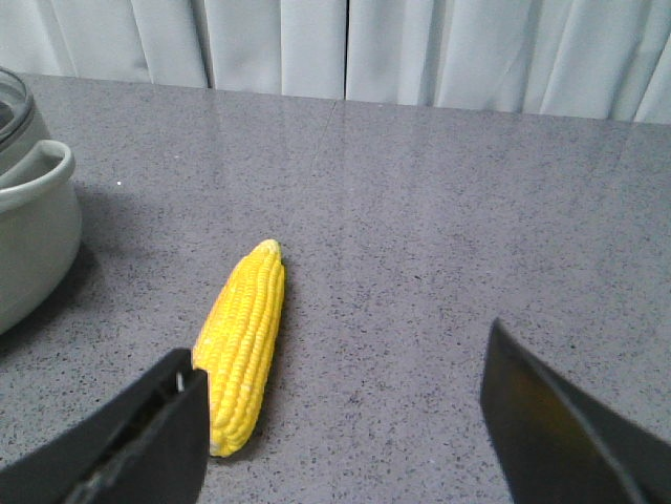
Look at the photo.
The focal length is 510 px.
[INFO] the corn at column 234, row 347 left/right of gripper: left
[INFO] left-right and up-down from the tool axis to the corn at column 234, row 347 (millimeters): left 64, down 101
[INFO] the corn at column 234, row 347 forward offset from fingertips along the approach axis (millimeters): 174
